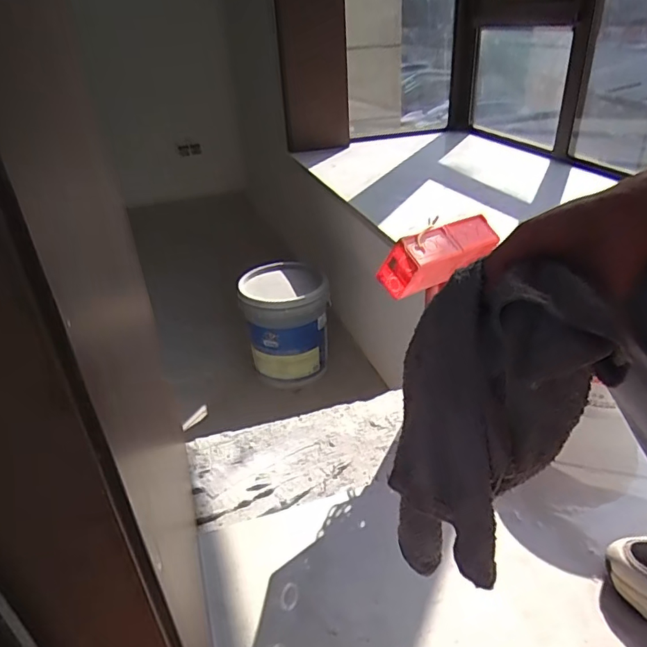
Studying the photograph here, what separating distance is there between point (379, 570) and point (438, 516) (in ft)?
0.832

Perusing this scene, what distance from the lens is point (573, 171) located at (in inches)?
74.79

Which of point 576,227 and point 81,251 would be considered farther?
point 81,251

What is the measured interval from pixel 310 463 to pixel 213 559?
0.198 m

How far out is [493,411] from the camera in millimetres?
341

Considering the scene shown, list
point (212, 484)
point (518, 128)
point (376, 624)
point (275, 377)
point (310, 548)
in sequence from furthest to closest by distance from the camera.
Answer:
point (518, 128)
point (275, 377)
point (212, 484)
point (310, 548)
point (376, 624)

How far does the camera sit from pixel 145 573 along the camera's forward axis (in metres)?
0.283

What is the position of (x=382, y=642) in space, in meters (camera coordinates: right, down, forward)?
(0.060, 0.326, 0.528)

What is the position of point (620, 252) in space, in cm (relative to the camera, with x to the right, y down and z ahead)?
(19.3, -4.6, 33.3)

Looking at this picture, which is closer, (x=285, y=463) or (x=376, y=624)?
(x=376, y=624)

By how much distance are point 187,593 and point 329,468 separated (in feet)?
0.834

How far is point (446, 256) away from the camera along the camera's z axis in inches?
26.86

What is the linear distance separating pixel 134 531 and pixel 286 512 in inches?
17.35

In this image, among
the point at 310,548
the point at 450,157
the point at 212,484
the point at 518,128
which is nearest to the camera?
the point at 310,548

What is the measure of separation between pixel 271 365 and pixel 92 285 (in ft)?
2.336

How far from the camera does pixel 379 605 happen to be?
56.1 cm

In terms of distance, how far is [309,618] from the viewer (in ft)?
1.818

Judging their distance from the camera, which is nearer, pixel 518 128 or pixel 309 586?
pixel 309 586

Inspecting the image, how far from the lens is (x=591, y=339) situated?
11.77 inches

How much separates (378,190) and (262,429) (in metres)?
1.286

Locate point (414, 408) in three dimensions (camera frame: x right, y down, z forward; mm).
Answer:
(68, 63, 383)

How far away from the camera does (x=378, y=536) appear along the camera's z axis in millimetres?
634

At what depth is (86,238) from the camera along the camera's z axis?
5.335 ft
